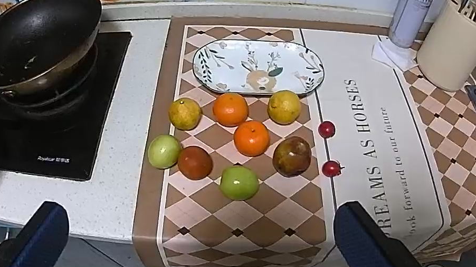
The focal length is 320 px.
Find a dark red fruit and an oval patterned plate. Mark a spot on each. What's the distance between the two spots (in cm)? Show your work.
Dark red fruit: at (195, 161), depth ≈ 50.8 cm
Oval patterned plate: at (258, 68), depth ≈ 67.8 cm
Gap in the image plane ≈ 21.6 cm
Depth gap = 67.8 - 50.8 = 17.0 cm
Straight-line distance = √(gap in the image plane² + depth gap²) = √(21.6² + 17.0²) = 27.5 cm
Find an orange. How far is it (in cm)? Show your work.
Pixel: (251, 137)
Opposite edges: (243, 122), (260, 155)
Apparent size = √((260 - 243)² + (155 - 122)²) = 37 px
Actual size ≈ 6.2 cm
Depth = focal length × actual size / apparent size = 320 × 6.2 / 37 = 53.6 cm
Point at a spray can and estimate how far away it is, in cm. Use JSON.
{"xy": [414, 5], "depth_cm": 62.4}
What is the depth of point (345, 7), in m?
0.754
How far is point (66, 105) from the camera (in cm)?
63.0
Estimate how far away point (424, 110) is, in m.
0.595
